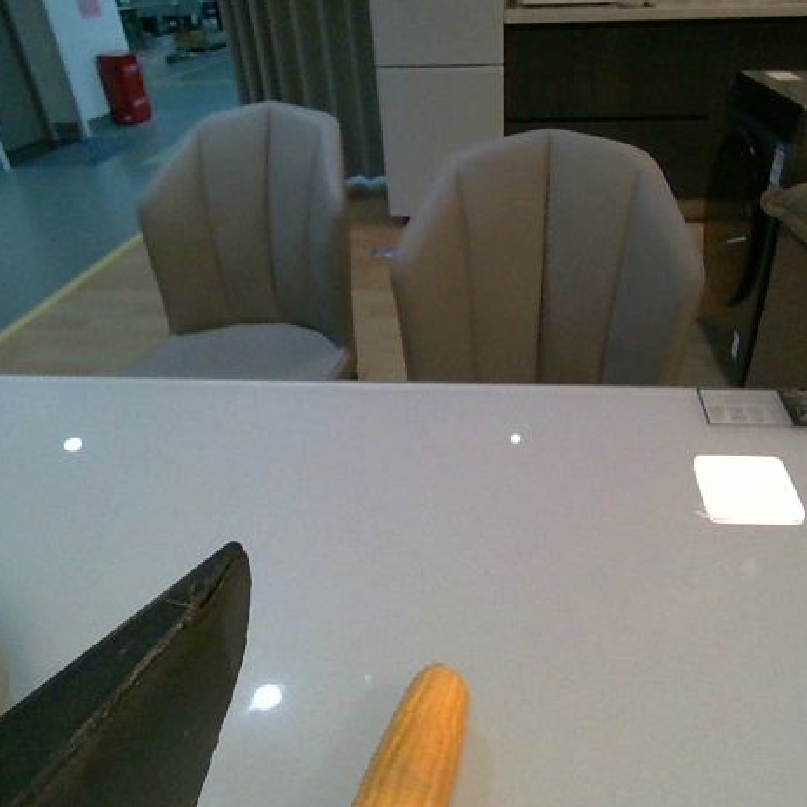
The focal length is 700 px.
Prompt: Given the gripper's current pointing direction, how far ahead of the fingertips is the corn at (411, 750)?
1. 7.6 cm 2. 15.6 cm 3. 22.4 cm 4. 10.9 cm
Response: 2

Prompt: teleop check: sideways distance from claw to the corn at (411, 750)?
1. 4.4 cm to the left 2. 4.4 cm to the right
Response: 1

